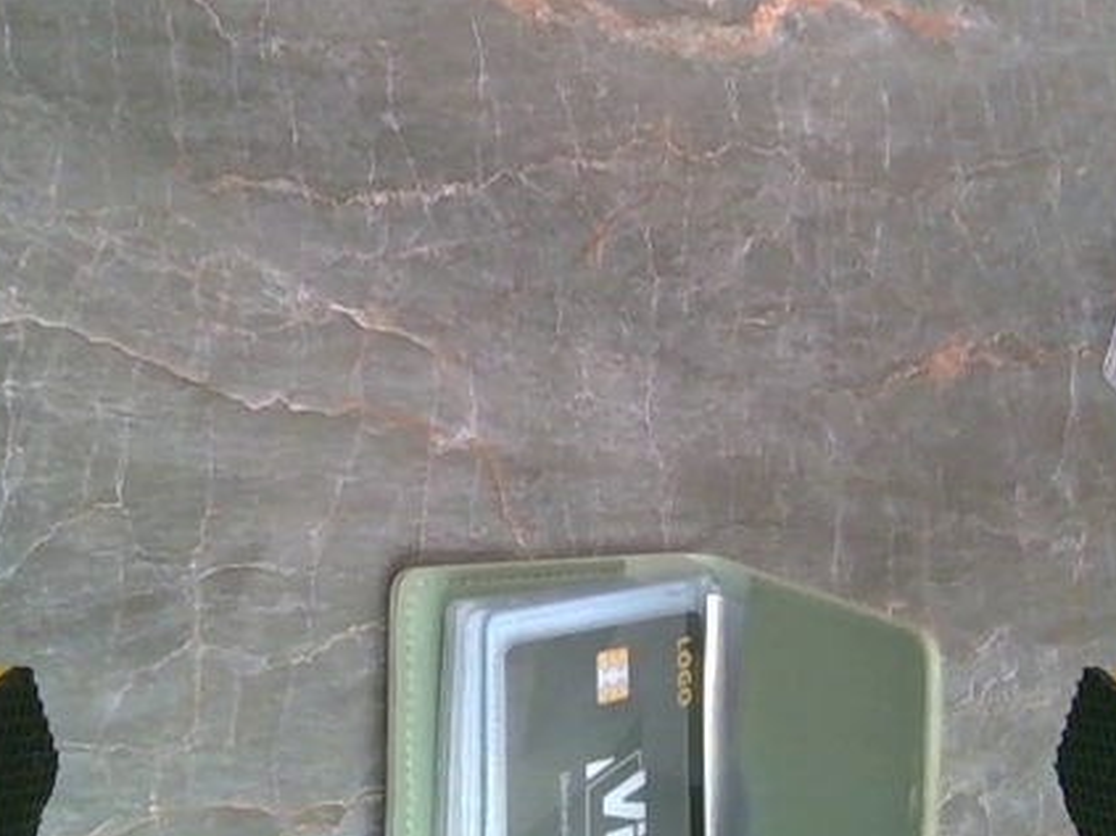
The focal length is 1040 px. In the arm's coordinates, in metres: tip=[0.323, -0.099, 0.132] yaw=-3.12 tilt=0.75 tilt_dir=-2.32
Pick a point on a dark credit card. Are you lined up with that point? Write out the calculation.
Dark credit card: at (602, 702)
Spot straight below the gripper: (215, 556)
Gap right in the picture ≈ 0.077 m
Gap up in the picture ≈ -0.036 m
Picture right, in the arm's axes = (cos(yaw), sin(yaw)) = (cos(-3.12), sin(-3.12)) = (-1.000, -0.022)
Picture up, in the arm's axes = (-sin(yaw), cos(yaw)) = (0.022, -1.000)
Move = gap right × picture right + gap up × picture up = 0.077 × (-1.000, -0.022) + (-0.036) × (0.022, -1.000) = (-0.078, 0.034) m
Goal = tip + move = (0.323, -0.099) + (-0.078, 0.034) = (0.245, -0.065) m
Length of the move = √((-0.078)² + 0.034²) = 0.085 m
Lined up (within 0.02 m)? 0.085 ≥ 0.02, so no
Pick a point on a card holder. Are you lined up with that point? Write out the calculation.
Card holder: at (832, 729)
Spot straight below the gripper: (215, 556)
Gap right in the picture ≈ 0.111 m
Gap up in the picture ≈ -0.039 m
Picture right, in the arm's axes = (cos(yaw), sin(yaw)) = (cos(-3.12), sin(-3.12)) = (-1.000, -0.022)
Picture up, in the arm's axes = (-sin(yaw), cos(yaw)) = (0.022, -1.000)
Move = gap right × picture right + gap up × picture up = 0.111 × (-1.000, -0.022) + (-0.039) × (0.022, -1.000) = (-0.112, 0.037) m
Goal = tip + move = (0.323, -0.099) + (-0.112, 0.037) = (0.211, -0.062) m
Length of the move = √((-0.112)² + 0.037²) = 0.118 m
Lined up (within 0.02 m)? 0.118 ≥ 0.02, so no
